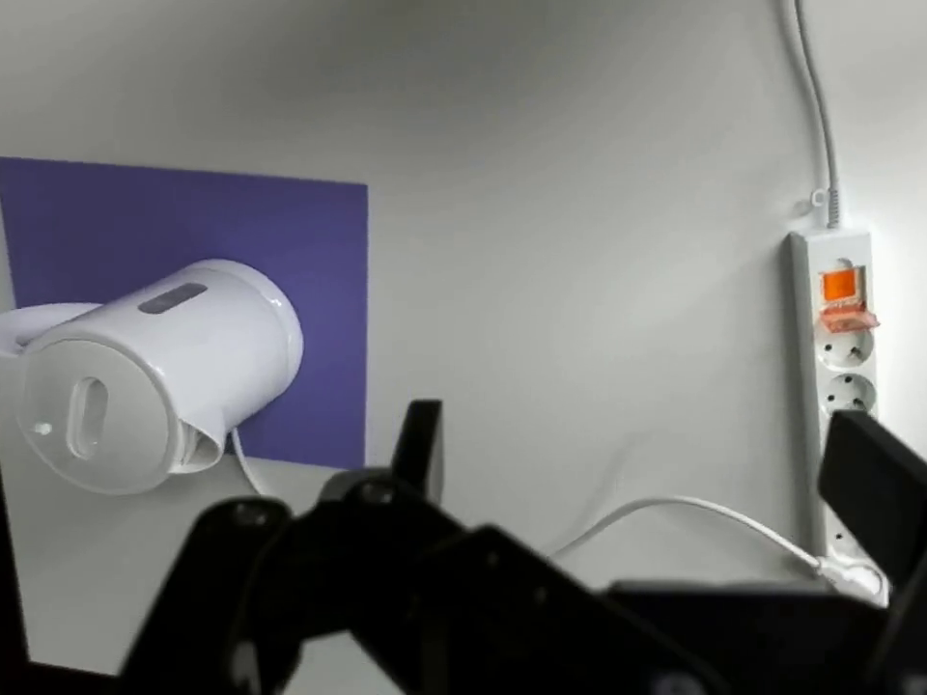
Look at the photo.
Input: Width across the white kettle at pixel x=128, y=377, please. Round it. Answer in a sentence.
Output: The real width of the white kettle at pixel x=128, y=377 is roughly 13 cm.
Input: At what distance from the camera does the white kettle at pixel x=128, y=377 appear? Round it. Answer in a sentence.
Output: In camera coordinates, the white kettle at pixel x=128, y=377 has a depth of 48 cm.
